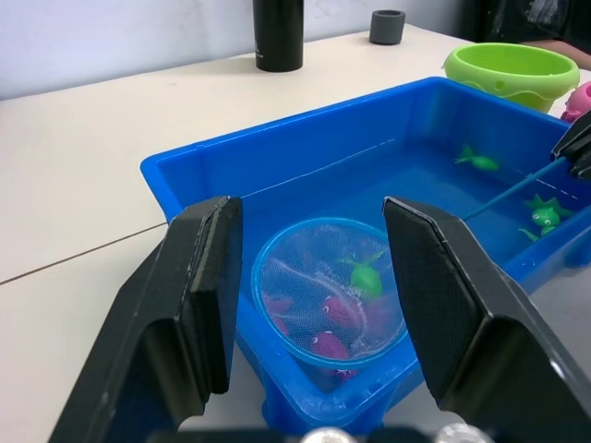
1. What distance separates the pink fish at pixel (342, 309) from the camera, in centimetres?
19.6 centimetres, roughly.
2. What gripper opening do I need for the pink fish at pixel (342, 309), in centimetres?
That'd be about 2.1 centimetres.
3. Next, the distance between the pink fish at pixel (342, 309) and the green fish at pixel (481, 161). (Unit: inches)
approx 9.0 inches
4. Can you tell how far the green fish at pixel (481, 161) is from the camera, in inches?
Close to 13.2 inches.
